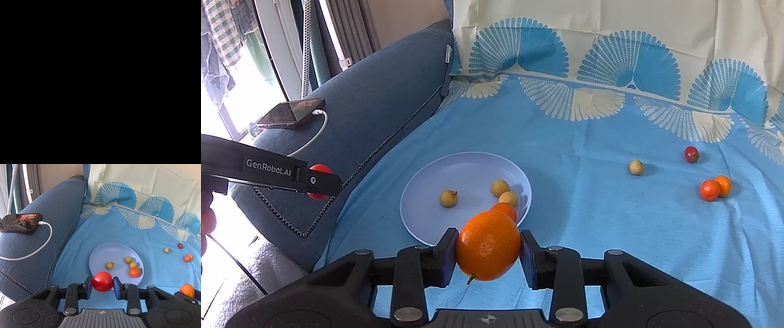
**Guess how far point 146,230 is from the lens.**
0.547m

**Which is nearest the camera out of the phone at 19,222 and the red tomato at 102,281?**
the red tomato

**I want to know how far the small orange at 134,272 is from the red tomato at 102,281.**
0.237m

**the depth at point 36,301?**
0.061m

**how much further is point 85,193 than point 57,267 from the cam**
0.231m

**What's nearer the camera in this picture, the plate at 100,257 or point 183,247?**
the plate at 100,257

